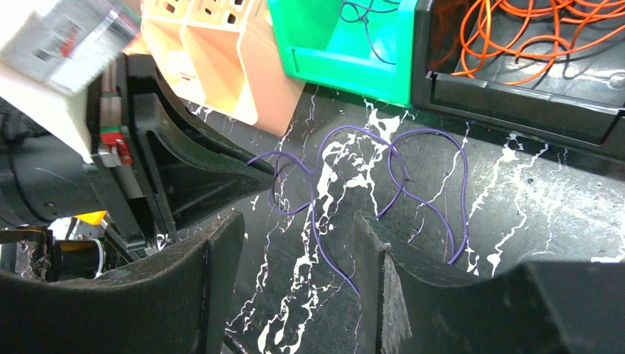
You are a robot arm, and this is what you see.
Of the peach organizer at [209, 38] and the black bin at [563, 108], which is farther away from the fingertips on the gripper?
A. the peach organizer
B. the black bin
A
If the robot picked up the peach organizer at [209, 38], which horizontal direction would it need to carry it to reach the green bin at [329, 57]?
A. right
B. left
A
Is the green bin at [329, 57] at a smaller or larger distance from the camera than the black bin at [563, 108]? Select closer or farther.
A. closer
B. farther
B
